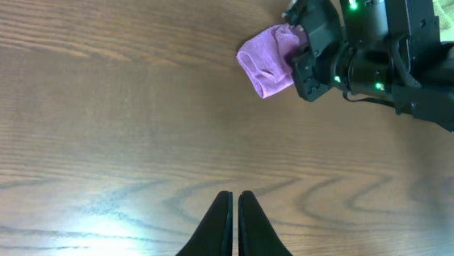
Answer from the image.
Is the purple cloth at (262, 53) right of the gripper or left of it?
Right
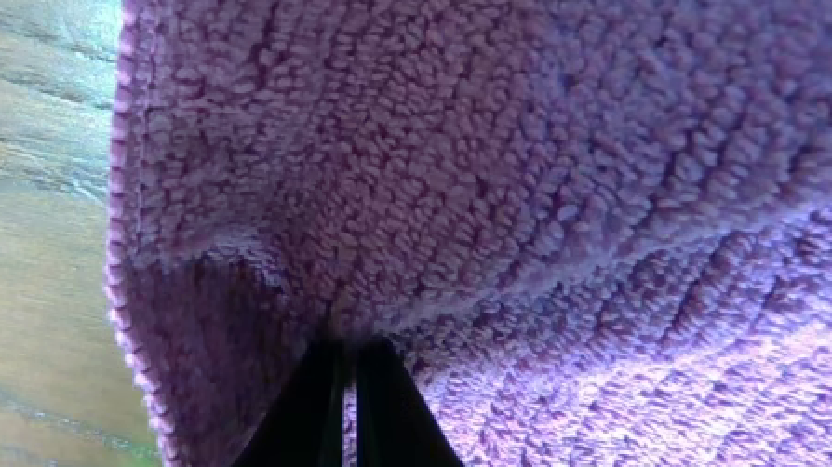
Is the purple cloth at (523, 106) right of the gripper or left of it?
Right
